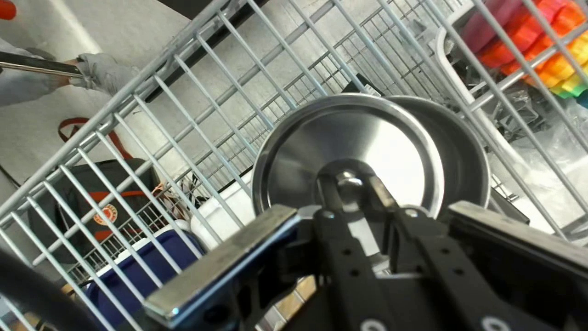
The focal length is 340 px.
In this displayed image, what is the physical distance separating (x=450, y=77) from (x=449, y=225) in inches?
20.97

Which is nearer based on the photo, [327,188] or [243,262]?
[243,262]

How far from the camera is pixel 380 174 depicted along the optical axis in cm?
18.5

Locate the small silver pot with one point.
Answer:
[460, 147]

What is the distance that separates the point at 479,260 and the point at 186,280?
94 millimetres

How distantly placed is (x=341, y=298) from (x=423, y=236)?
42 mm

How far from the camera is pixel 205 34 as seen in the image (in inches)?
9.26

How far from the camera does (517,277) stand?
0.102 meters

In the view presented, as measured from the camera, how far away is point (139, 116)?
103.2cm

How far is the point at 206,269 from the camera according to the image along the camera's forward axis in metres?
0.094

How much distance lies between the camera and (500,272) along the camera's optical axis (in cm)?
10.6

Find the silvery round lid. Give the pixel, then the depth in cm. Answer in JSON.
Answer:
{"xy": [301, 149], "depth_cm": 19.3}

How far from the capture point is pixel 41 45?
0.991 metres

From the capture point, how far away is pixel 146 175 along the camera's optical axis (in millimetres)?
1027

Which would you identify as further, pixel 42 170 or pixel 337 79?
pixel 337 79

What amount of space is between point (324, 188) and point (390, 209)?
0.035 metres

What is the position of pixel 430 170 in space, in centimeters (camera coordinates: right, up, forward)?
(7.4, -0.2, 18.4)

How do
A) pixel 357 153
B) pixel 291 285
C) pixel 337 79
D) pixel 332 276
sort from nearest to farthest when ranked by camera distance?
pixel 332 276 < pixel 291 285 < pixel 357 153 < pixel 337 79

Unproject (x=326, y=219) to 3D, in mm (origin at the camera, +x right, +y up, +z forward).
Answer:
(12, -19, 121)
